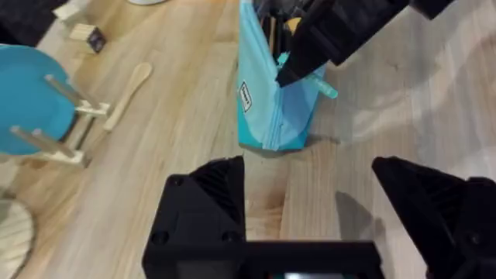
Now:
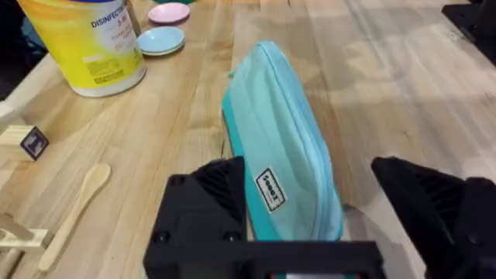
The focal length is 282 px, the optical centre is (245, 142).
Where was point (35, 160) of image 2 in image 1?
[97, 53]
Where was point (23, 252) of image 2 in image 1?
[94, 117]
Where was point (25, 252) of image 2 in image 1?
[96, 117]
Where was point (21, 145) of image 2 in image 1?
[86, 41]
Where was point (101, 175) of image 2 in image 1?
[145, 71]
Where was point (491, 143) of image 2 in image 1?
[469, 84]
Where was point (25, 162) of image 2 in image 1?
[90, 54]
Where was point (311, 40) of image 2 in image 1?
out of view
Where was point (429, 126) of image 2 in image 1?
[421, 63]
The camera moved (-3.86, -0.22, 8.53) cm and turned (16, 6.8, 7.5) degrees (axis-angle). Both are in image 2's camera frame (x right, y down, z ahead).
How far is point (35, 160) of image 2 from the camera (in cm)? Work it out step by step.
Same point in image 1: (97, 53)
Lens distortion: small
Corrected for the turn = (97, 53) rotated by (-16, -6.8, -7.5) degrees = (52, 154)
Parallax in x = 52 - 35 = 17 px
Pixels from centre = 52 - 245 = -193 px
Depth = (focal length * move right - pixels from centre * move ahead) / parallax = (282 * (-3.86) - (-193) * 8.53) / 17 = (-1088.52 - (-1646.29)) / 17 = 557.77 / 17 = 32.8 cm
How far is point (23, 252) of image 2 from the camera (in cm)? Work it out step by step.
Same point in image 1: (94, 117)
Lens distortion: small
Corrected for the turn = (94, 117) rotated by (-16, -6.8, -7.5) degrees = (46, 222)
Parallax in y = 222 - 252 = -30 px
Pixels from centre = 222 - 142 = 80 px
Depth = (focal length * move down - pixels from centre * move ahead) / parallax = (282 * (-0.22) - 80 * 8.53) / (-30) = (-62.04 - 682.4) / (-30) = -744.44 / (-30) = 24.8 cm
